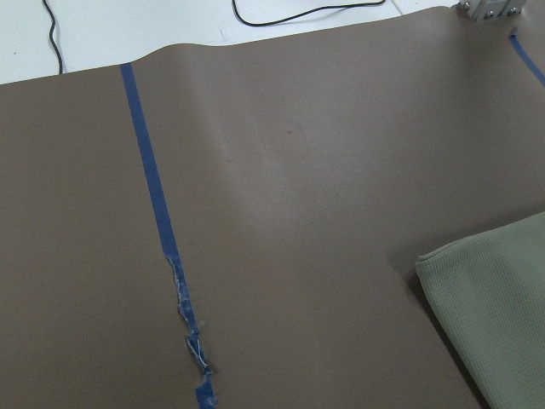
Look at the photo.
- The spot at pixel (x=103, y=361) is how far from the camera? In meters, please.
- 0.248 meters.
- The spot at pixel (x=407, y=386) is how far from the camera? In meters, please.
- 0.254 meters.
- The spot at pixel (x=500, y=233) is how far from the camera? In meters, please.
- 0.308 meters.
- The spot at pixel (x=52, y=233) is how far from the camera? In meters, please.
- 0.285 meters.
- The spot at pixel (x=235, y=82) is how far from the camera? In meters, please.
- 0.367 meters.
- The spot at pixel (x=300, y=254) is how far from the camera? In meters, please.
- 0.292 meters.
